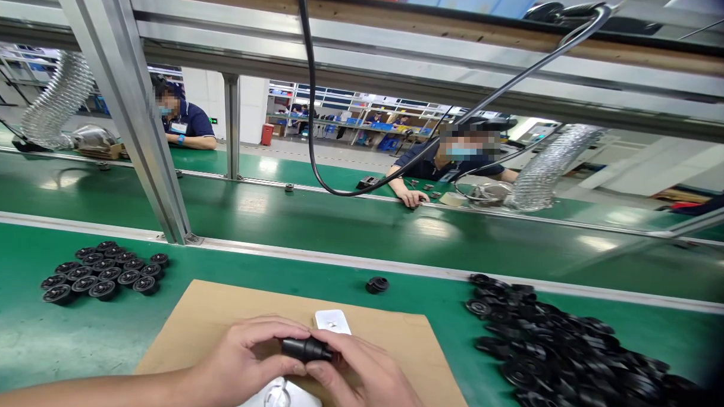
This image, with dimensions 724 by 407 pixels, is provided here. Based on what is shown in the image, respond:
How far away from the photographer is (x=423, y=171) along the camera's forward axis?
135.5cm

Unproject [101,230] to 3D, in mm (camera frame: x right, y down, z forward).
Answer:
(-555, 84, 224)

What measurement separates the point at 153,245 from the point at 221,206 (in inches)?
9.13

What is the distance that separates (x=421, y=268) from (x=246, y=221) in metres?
0.512

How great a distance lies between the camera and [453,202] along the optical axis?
112.8 centimetres

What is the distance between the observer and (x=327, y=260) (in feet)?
1.497

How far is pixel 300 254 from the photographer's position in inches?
17.25

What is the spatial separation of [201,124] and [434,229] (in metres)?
1.344

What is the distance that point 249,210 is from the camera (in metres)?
0.548

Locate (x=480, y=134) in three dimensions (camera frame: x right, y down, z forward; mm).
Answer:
(495, -423, 1133)

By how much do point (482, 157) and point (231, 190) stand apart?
3.834ft

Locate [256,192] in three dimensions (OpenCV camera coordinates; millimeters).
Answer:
(-390, -59, 636)

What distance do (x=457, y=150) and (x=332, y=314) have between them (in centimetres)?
120.5

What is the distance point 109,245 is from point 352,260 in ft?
1.787

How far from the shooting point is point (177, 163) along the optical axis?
831 mm

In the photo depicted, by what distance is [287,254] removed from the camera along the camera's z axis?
1.377ft

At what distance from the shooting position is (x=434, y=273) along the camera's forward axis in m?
0.583

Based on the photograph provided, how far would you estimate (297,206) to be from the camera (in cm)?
67.9
